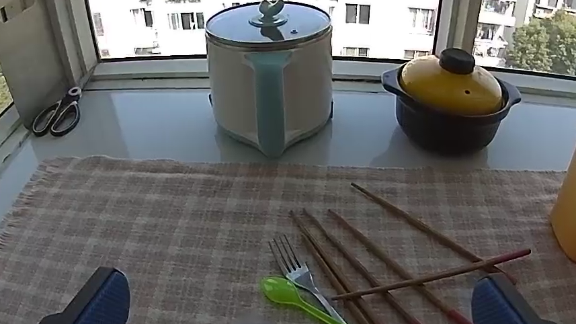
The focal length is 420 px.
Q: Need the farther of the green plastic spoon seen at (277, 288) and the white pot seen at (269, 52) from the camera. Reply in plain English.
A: I'd go with the white pot.
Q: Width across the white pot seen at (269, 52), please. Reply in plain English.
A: Somewhere near 0.156 m.
